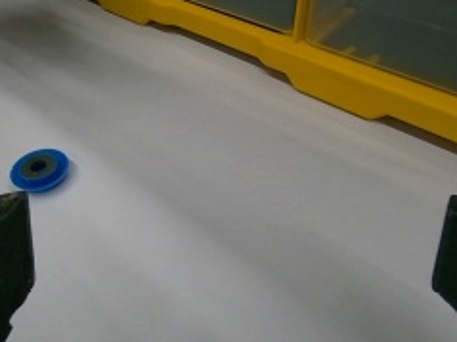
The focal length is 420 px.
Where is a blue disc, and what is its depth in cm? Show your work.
Position in the image: (41, 169)
Opposite edges: (12, 180), (67, 161)
Apparent span = √((67 - 12)² + (180 - 161)²) = 58 px
Physical span ≈ 2.8 cm
Distance = focal length · physical span / apparent span = 420 · 2.8 / 58 = 20.3 cm
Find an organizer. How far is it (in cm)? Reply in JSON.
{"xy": [431, 35], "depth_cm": 20.3}
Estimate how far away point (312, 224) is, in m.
0.187
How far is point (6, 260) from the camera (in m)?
0.079
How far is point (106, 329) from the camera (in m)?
0.158
